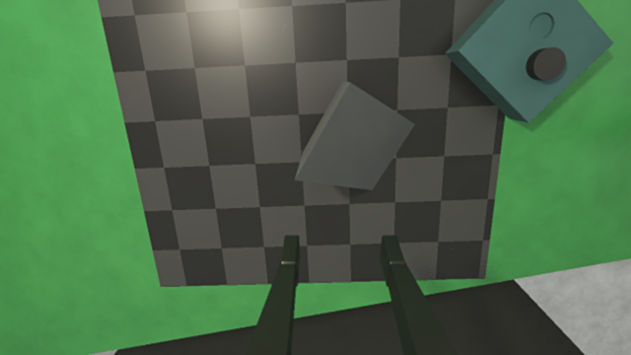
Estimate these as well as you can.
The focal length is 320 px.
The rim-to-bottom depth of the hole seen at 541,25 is 0.4 centimeters.
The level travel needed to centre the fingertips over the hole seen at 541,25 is 23.0 centimeters.
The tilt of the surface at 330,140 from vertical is 41 degrees.
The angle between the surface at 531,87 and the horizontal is 0 degrees.
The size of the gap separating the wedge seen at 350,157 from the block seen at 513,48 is 7.2 centimeters.
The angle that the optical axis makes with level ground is 73 degrees.
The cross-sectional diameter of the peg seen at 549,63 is 2.9 centimeters.
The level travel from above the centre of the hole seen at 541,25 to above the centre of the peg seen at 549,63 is 3.4 centimeters.
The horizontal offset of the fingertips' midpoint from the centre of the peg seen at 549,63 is 21.9 centimeters.
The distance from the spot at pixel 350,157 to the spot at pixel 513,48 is 18.4 centimeters.
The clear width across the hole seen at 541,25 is 2.3 centimeters.
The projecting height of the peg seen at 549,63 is 1.2 centimeters.
